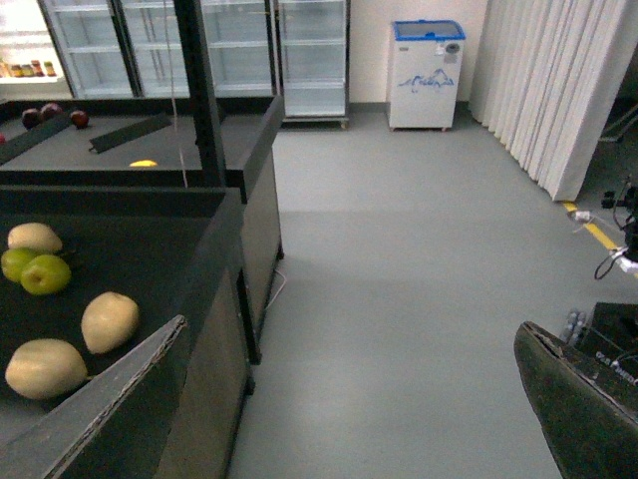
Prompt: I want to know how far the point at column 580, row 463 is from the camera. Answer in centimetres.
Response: roughly 7.8 cm

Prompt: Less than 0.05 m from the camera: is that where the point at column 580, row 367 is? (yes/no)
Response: no

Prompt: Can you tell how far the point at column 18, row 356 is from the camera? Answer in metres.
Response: roughly 0.544 m

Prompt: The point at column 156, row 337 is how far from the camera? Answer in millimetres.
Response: roughly 86 mm

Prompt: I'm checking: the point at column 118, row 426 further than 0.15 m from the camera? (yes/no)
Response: no

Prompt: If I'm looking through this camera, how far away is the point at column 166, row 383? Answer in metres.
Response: roughly 0.086 m

